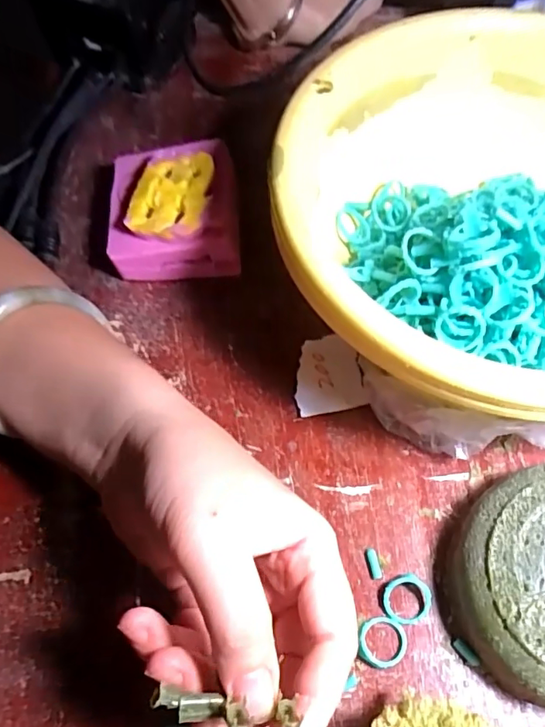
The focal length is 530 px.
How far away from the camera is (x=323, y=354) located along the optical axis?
0.979 feet

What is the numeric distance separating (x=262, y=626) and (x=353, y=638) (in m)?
0.036

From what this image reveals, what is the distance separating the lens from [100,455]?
0.731 ft

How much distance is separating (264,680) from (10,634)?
0.138 meters

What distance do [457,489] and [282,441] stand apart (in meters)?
0.094

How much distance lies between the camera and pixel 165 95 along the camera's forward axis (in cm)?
43.0

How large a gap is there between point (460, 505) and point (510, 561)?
50 mm

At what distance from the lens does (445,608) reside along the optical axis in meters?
0.217

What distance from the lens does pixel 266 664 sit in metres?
0.160

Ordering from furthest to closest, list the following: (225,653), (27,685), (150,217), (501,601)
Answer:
(150,217) → (27,685) → (501,601) → (225,653)

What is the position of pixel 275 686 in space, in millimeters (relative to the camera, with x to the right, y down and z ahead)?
(1, 110, 161)

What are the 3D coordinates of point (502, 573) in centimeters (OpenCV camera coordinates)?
(9.5, 8.8, 19.2)

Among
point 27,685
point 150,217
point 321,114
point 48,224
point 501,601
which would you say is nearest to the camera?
point 501,601

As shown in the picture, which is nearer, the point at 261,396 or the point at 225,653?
the point at 225,653

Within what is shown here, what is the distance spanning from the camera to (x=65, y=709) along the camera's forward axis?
0.217 metres

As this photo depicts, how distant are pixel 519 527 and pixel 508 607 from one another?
0.034 metres

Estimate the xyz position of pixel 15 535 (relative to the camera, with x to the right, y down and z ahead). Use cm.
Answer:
(-11.7, 8.7, 26.3)

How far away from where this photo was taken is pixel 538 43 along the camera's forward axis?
0.299 m

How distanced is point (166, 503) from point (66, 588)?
11.0 cm

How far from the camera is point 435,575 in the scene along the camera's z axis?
8.88 inches

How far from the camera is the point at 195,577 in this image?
6.34 inches

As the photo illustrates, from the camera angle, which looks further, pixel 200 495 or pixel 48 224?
pixel 48 224
